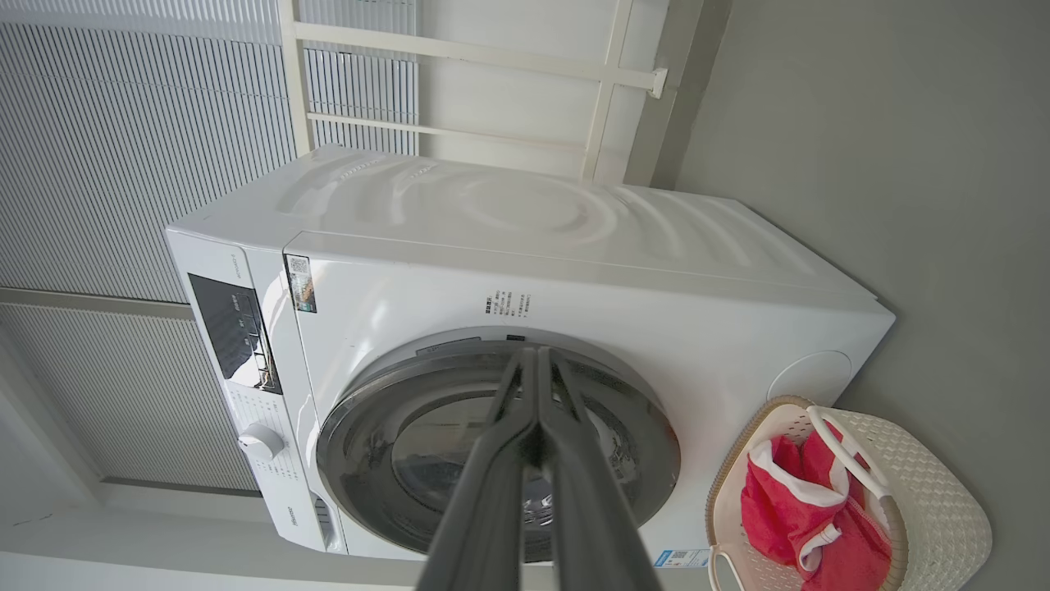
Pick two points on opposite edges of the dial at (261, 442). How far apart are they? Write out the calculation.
Real size ≈ 5.8 cm
Edge pixels: (246, 427), (275, 456)
Apparent size = √((275 − 246)² + (456 − 427)²) = 41 px
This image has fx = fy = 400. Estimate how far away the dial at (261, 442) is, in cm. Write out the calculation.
Depth = focal length × real size / apparent size = 400 × 5.8 / 41 = 56.6 cm
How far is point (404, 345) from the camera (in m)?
0.477
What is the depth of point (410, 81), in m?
1.213
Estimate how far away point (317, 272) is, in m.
0.426
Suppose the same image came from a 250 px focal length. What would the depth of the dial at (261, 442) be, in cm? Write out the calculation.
Depth = focal length × real size / apparent size = 250 × 5.8 / 41 = 35.4 cm
